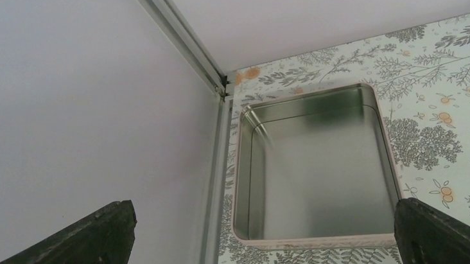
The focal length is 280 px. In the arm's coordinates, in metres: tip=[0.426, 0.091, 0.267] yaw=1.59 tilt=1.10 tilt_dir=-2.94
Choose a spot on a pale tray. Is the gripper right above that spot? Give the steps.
Pale tray: at (312, 241)
Spot straight below the gripper: below the picture
Error right in the picture ≈ -0.022 m
Error up in the picture ≈ 0.033 m
Picture right, in the arm's axes = (cos(yaw), sin(yaw)) = (cos(1.59), sin(1.59)) = (-0.019, 1.000)
Picture up, in the arm's axes = (-sin(yaw), cos(yaw)) = (-1.000, -0.019)
Move = error right × picture right + error up × picture up = -0.022 × (-0.019, 1.000) + 0.033 × (-1.000, -0.019) = (-0.033, -0.023) m
Goal = tip + move = (0.426, 0.091) + (-0.033, -0.023) = (0.393, 0.068) m
Length of the move = √((-0.033)² + (-0.023)²) = 0.040 m
Lined up (within 0.02 m)? 0.040 ≥ 0.02, so no
